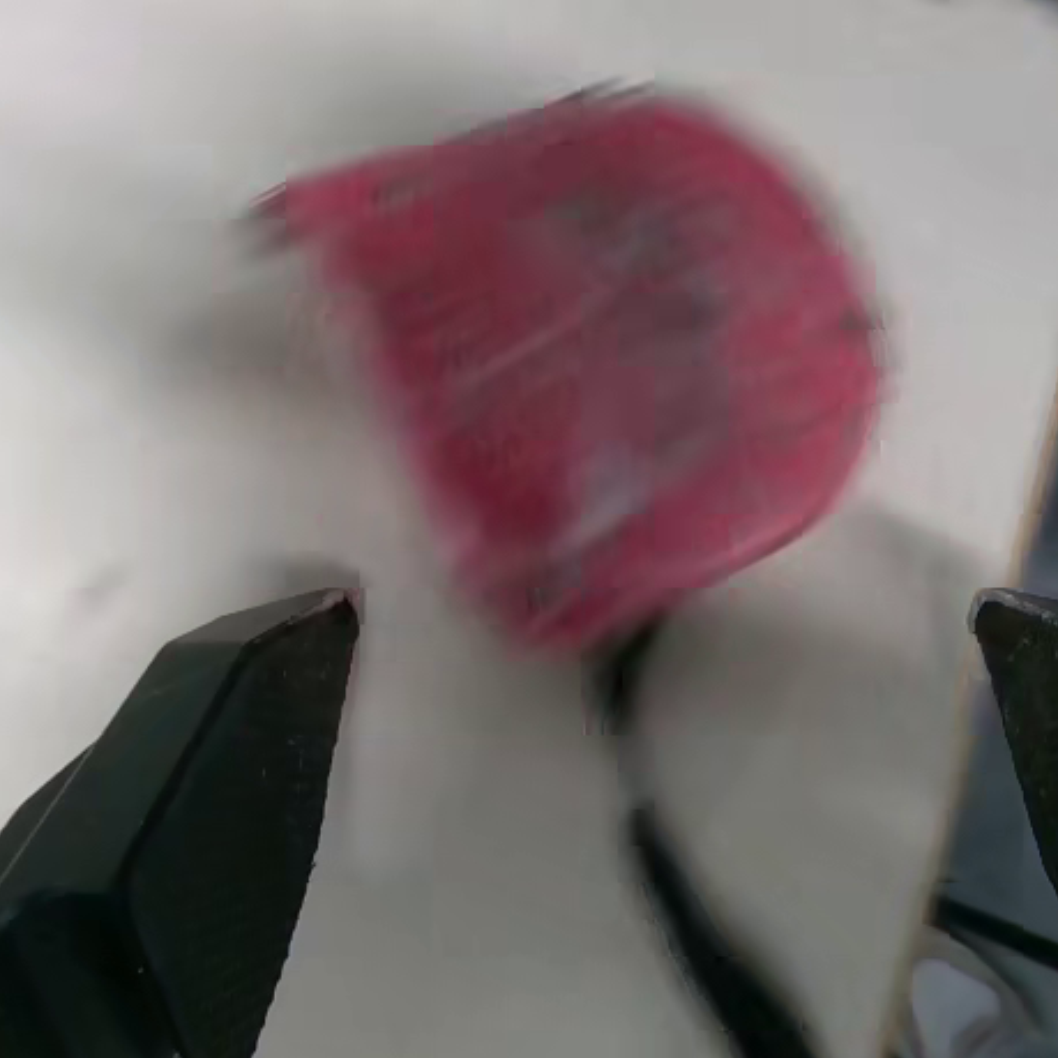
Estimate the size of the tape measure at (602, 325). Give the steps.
Physical size ≈ 5.5 cm
Endpoints: (493, 126), (738, 570)
Apparent size = sqrt((738 - 493)^2 + (570 - 126)^2) = 507 px
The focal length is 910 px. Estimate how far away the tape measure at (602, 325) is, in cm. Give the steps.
Distance from the camera = focal length * physical size / apparent size = 910 * 5.5 / 507 = 9.9 cm
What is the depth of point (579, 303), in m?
0.095
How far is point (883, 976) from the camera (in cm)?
10.8
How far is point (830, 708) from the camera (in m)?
0.113
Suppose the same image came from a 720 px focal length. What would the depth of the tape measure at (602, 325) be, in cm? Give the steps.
Distance from the camera = focal length * physical size / apparent size = 720 * 5.5 / 507 = 7.8 cm
